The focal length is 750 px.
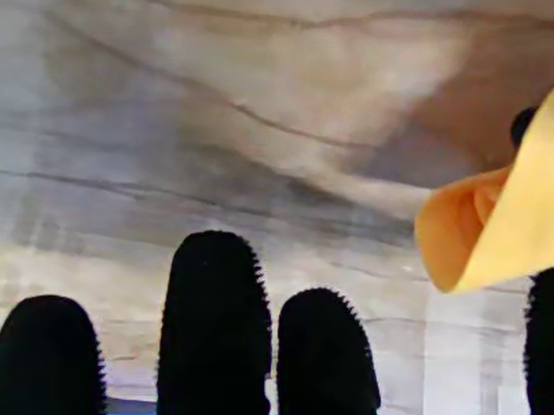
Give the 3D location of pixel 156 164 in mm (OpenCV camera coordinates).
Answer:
(-20, -7, 131)

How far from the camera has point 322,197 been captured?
140mm

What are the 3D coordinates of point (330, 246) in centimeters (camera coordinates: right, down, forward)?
(1.2, 0.9, 16.4)

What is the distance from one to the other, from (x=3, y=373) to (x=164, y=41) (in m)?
0.05

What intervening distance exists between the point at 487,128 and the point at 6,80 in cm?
7.1

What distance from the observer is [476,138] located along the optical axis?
0.12 m

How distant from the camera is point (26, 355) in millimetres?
113

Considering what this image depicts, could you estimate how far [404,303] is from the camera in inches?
7.92

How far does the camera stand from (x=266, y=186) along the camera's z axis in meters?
0.14

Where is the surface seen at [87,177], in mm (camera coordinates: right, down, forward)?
(-33, -5, 136)

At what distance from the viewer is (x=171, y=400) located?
0.340 feet

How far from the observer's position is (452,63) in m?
0.10

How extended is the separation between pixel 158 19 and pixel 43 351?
5.1cm

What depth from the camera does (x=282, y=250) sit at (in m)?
0.17

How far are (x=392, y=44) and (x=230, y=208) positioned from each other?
5.9 centimetres

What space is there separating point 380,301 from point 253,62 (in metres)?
0.11

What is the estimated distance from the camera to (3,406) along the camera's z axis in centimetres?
10.9
